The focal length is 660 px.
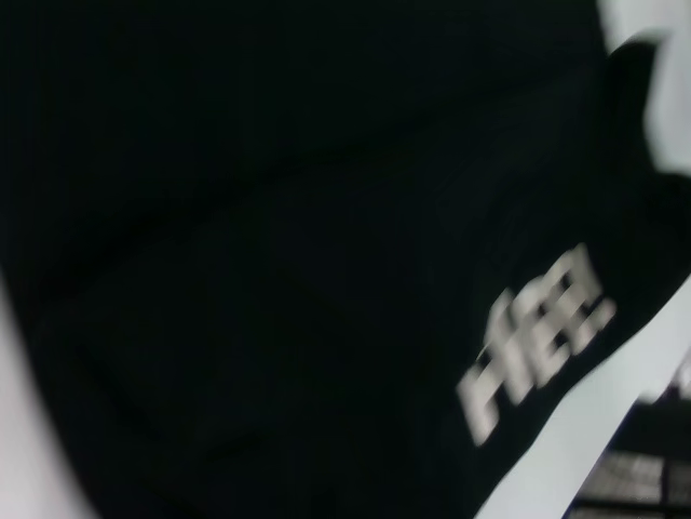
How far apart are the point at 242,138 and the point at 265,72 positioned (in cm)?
3.3

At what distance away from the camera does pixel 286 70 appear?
11.34 inches

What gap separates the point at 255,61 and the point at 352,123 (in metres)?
0.062

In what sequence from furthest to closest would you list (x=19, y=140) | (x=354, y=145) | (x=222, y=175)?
(x=354, y=145), (x=222, y=175), (x=19, y=140)

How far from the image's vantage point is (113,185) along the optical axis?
229mm

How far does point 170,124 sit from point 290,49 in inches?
2.96

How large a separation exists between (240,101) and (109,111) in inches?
2.25

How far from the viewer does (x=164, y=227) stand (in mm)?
240

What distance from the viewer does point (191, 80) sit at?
25.2 cm

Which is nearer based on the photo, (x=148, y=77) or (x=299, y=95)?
(x=148, y=77)

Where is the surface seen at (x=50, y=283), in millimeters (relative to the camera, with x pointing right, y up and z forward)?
(-91, -6, 210)

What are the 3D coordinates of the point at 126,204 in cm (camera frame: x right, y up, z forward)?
(-7.4, 2.1, 23.1)

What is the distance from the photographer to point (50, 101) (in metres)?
0.216

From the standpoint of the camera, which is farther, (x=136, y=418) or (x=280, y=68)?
(x=280, y=68)

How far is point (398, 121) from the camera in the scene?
34.4 centimetres

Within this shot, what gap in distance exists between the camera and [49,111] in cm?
21.6

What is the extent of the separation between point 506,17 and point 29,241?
340 mm

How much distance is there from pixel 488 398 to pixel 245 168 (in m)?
0.190

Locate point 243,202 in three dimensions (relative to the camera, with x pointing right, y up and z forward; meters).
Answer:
(-0.038, 0.024, 0.263)

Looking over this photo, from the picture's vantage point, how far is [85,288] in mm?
216

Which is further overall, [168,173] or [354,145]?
[354,145]

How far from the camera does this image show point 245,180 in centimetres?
26.6

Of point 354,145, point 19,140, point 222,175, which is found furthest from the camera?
point 354,145
